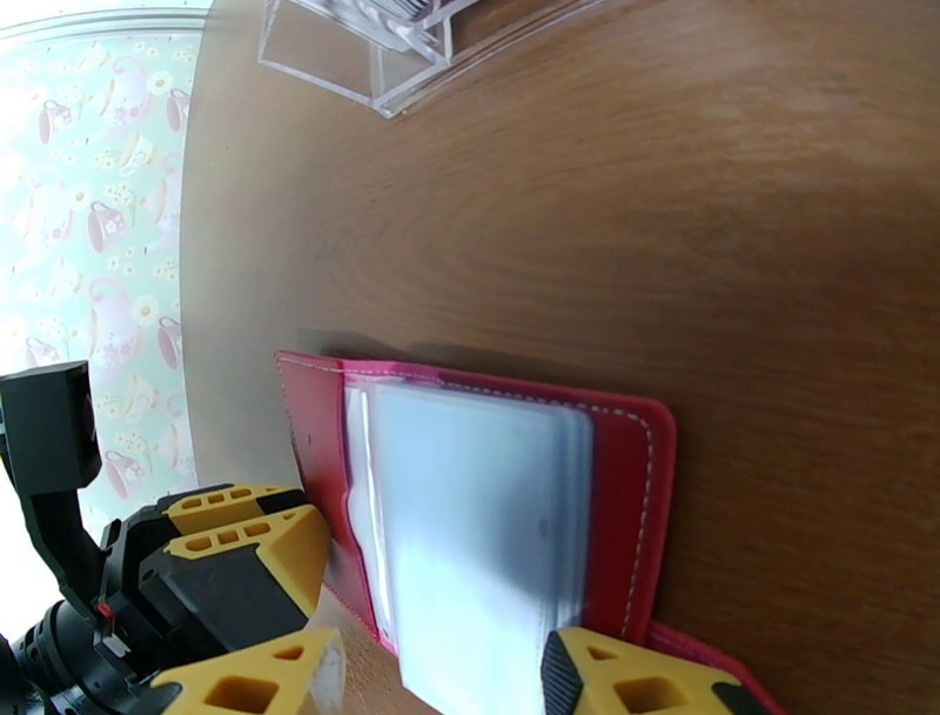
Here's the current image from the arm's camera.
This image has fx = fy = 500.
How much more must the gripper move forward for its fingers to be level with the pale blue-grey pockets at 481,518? about 0.9 inches
